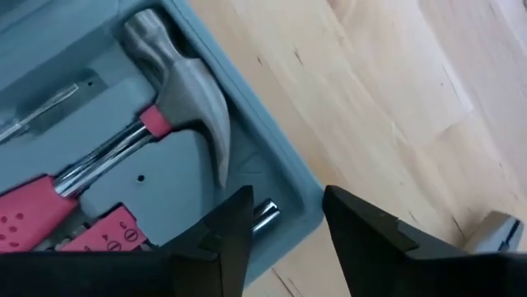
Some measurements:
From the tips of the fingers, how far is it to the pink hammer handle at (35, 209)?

About 4.0 in.

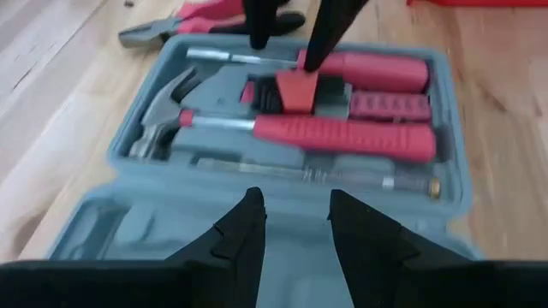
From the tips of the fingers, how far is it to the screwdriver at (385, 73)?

About 4.9 in.

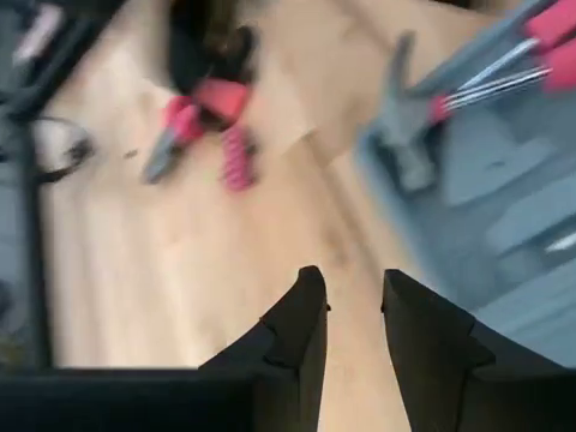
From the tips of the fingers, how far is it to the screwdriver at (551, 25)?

About 6.6 in.

